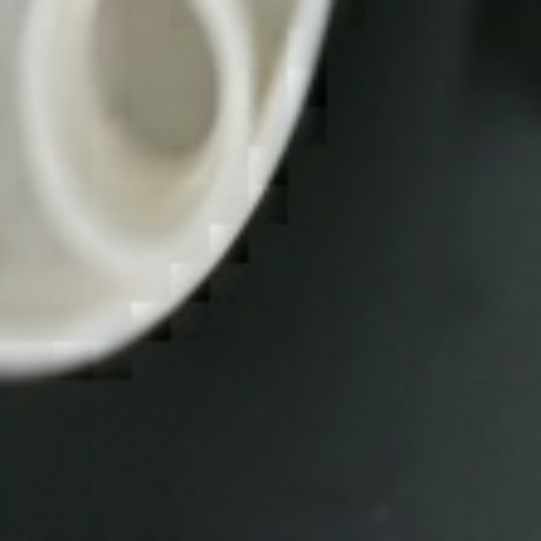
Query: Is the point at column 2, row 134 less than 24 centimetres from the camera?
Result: Yes
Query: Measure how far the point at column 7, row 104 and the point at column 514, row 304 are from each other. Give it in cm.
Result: Around 9.8 centimetres, point to point.
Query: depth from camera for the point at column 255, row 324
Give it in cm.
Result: Approximately 15.1 centimetres.
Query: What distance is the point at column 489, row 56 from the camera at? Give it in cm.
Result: Roughly 14.1 centimetres.
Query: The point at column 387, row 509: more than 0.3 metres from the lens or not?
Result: No
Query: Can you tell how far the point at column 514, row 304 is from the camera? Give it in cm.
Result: Around 14.9 centimetres.
